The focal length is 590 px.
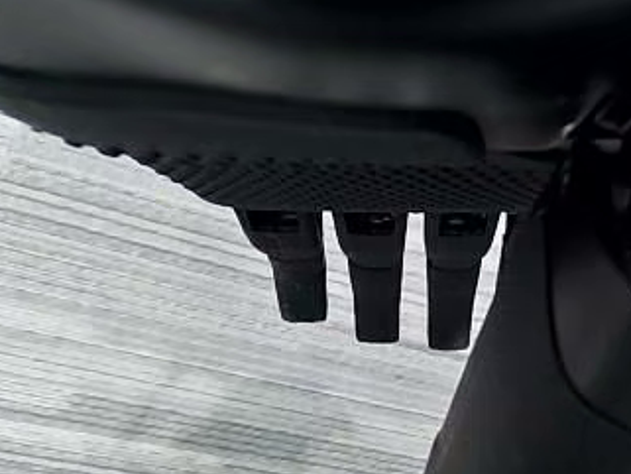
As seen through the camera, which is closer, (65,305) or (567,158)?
(567,158)

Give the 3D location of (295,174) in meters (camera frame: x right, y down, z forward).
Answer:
(-0.002, -0.008, 0.081)

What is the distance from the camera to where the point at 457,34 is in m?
0.049

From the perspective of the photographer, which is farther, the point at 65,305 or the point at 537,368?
the point at 65,305

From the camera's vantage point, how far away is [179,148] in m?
0.069

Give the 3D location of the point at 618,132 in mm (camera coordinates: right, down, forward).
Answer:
(28, -10, 53)

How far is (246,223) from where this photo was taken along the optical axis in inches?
4.78

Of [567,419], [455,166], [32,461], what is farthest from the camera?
[32,461]

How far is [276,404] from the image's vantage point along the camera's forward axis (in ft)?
1.837

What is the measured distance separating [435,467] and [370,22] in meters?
0.047

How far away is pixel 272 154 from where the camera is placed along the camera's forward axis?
0.224 feet

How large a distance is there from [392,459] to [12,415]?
1.083 ft

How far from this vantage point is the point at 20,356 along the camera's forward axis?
56.3 cm

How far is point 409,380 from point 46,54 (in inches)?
21.79

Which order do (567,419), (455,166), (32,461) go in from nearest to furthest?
1. (567,419)
2. (455,166)
3. (32,461)

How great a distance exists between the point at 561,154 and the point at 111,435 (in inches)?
22.05

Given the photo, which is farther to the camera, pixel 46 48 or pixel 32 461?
pixel 32 461

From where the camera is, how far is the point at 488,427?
0.054 m

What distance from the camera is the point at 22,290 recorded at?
1.904 feet

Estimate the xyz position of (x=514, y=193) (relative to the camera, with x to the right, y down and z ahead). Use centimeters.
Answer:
(2.6, -0.6, 7.5)

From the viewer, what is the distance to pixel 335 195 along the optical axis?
8.7 cm

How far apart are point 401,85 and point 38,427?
57.7cm

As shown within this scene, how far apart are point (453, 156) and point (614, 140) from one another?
1.6 cm
